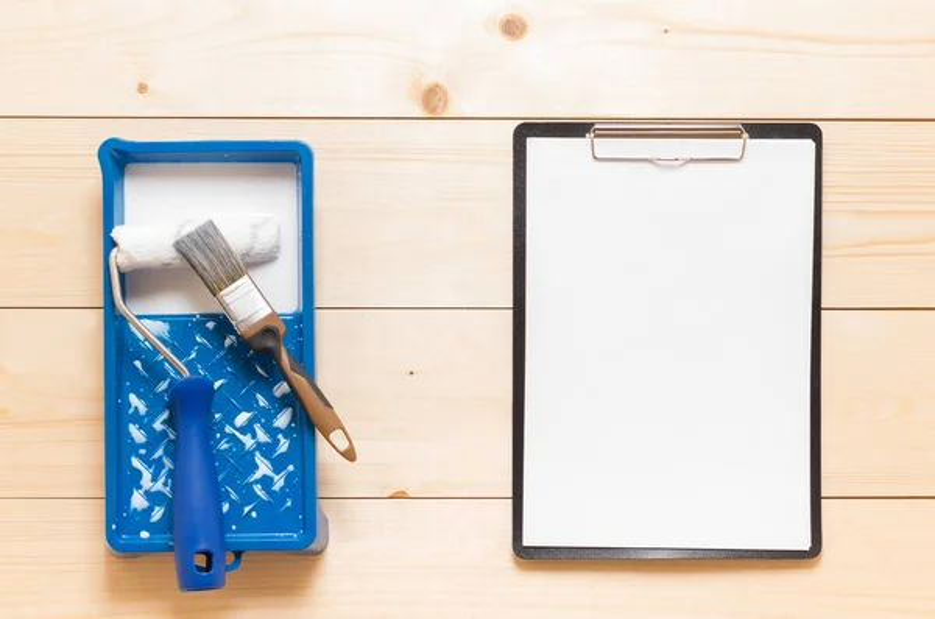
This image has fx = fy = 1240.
Quick one: is the clipboard at x=666, y=340 under 30 cm wide? -> yes
What's the actual width across the blue paint tray at x=211, y=348? -> 14.7 cm
Please work out how wide the white roller sleeve at x=164, y=236 is. -> 3.2 cm
